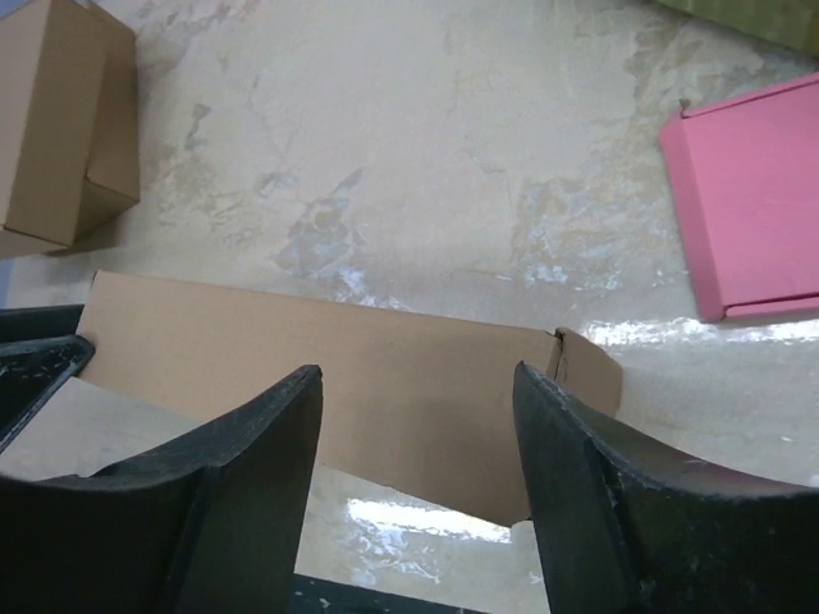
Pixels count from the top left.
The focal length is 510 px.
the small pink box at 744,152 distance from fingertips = 255 mm
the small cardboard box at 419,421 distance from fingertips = 27 mm
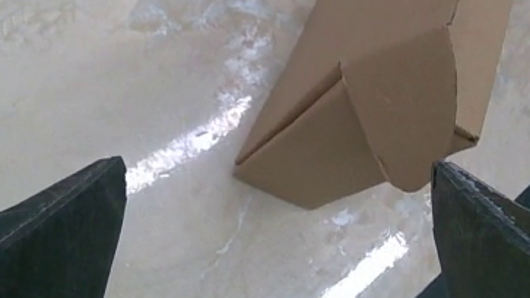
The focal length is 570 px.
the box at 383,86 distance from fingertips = 67 mm
